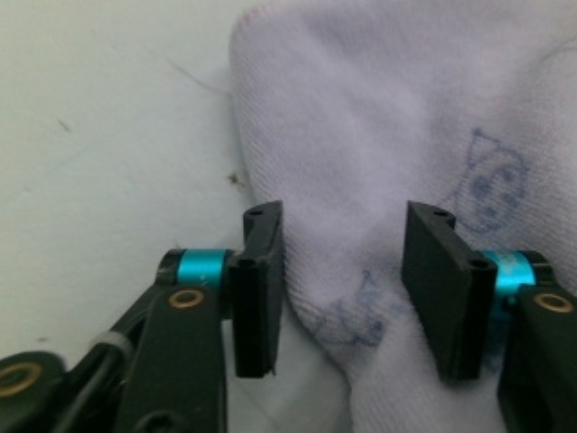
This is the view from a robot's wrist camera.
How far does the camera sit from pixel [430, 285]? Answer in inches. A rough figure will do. 3 inches
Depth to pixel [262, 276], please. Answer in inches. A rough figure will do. 3 inches
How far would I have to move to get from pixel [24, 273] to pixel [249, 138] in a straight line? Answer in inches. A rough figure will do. 3 inches
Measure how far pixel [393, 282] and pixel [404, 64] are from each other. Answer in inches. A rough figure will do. 4 inches
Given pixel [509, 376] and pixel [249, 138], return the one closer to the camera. pixel [509, 376]
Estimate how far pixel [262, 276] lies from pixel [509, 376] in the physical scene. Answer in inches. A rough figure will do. 2 inches
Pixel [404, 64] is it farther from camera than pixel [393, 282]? yes
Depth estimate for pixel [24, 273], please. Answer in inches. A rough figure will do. 4 inches
